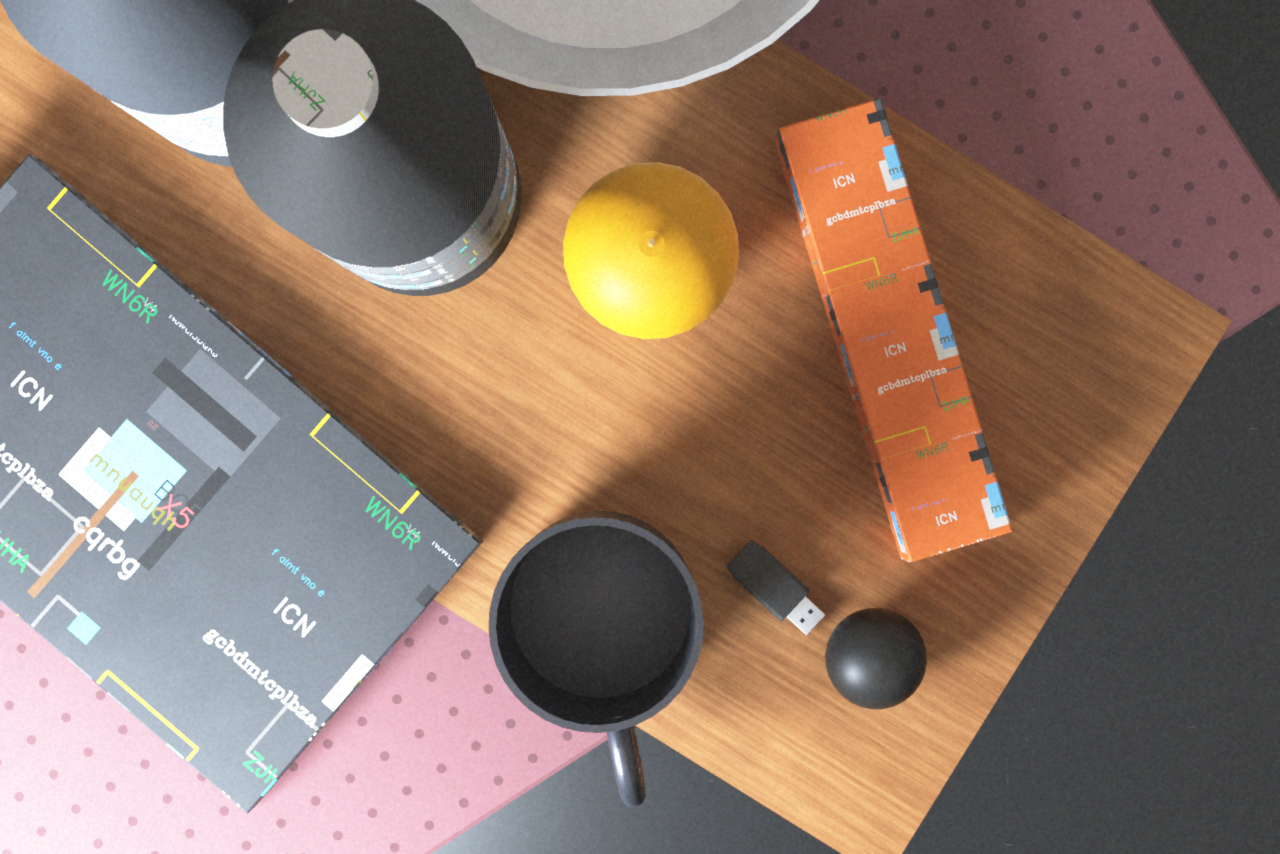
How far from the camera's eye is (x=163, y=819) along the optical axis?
1.005m

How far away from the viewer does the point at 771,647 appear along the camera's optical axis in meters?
1.005

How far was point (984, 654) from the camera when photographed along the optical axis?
100.5 centimetres

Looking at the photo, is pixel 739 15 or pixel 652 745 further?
pixel 652 745

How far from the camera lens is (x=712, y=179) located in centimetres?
100.8

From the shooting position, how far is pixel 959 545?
96.8 centimetres

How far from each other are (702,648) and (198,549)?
21.9cm

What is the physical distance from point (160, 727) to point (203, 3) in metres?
0.352

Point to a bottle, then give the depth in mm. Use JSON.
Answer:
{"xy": [374, 142], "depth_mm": 728}

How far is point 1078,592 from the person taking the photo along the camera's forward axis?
163.7 centimetres

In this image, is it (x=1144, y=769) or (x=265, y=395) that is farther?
(x=1144, y=769)

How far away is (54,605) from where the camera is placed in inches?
38.75

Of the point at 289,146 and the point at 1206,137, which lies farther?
the point at 1206,137

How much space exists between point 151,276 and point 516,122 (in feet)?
0.555

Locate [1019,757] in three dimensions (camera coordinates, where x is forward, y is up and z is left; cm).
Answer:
(163.6, -23.2, -26.7)

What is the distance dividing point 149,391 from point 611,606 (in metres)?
0.217

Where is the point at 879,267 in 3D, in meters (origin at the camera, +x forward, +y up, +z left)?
(0.970, 0.066, -0.100)

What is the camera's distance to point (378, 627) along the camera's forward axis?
0.984 meters
